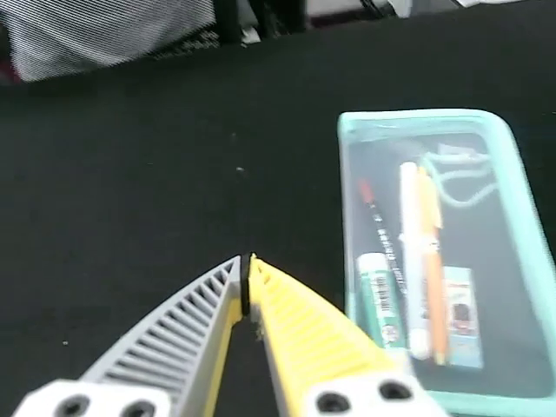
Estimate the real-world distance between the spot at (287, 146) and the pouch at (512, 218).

19.0 centimeters

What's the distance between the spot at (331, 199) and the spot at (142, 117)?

22.4 centimeters

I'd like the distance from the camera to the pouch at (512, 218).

29.3 centimeters

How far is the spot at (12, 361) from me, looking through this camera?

25.0 centimeters

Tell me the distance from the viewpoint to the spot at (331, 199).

31.8 centimeters

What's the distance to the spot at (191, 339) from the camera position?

9.2 centimeters

